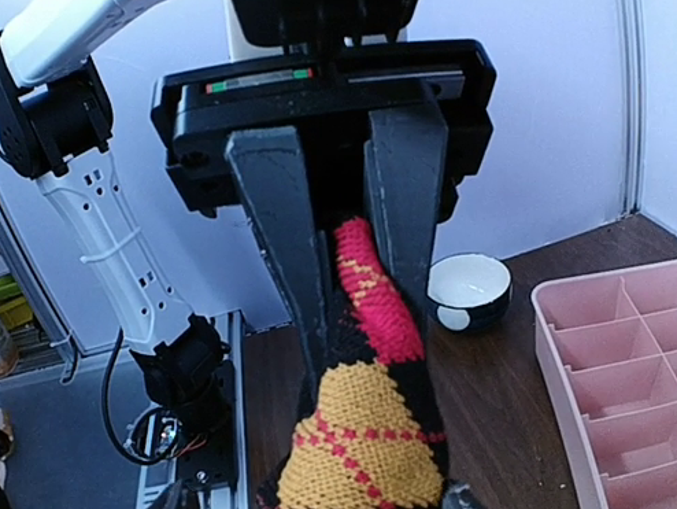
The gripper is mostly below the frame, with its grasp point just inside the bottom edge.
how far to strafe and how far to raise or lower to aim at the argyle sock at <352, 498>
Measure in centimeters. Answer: Right 0.6 cm, up 1.9 cm.
